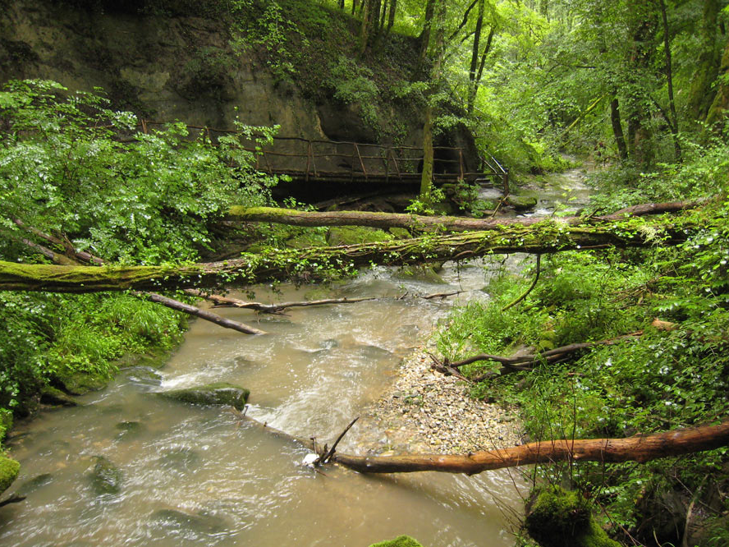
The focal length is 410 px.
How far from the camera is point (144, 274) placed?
507 cm

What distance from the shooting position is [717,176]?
16.8 ft

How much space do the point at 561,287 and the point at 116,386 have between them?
265 inches

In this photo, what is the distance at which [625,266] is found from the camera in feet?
20.1

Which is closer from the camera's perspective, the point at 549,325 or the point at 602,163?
the point at 549,325

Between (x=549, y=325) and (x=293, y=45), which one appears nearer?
(x=549, y=325)

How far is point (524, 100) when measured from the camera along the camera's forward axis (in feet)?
37.5

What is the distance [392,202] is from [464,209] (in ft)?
9.55

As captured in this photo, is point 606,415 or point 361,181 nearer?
point 606,415

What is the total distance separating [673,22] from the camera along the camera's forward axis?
9.38 m

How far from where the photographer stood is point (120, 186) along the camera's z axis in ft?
23.1

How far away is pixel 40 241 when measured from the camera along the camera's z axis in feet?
21.2

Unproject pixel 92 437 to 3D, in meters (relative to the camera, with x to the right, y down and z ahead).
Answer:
(-3.15, 1.90, 4.93)

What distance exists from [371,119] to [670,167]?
10.6 m

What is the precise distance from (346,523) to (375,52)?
18.2 metres

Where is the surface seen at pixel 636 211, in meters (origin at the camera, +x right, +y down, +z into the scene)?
(4.15, -0.94, 6.11)

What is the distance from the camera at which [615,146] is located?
12.5 meters

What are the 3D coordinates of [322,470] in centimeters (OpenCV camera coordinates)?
(-45, 210, 444)

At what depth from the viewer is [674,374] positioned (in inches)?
142

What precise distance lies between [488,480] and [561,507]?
201cm

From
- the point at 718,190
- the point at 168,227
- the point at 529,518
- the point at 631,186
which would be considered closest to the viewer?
the point at 529,518

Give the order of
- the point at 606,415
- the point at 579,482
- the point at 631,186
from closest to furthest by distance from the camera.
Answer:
the point at 579,482, the point at 606,415, the point at 631,186

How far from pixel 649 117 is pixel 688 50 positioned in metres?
1.85
